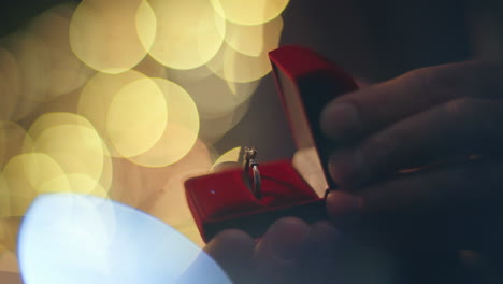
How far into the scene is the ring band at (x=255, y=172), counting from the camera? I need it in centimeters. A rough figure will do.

Looks like 15 centimeters.

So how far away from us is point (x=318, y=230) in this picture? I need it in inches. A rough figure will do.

Depth: 5 inches.

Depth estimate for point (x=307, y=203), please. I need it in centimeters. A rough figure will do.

That's 14 centimeters.

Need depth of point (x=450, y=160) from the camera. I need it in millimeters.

117 millimeters from the camera.

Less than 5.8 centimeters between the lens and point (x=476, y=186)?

No

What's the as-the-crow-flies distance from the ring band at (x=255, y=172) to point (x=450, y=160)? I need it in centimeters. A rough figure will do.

Close to 6 centimeters.

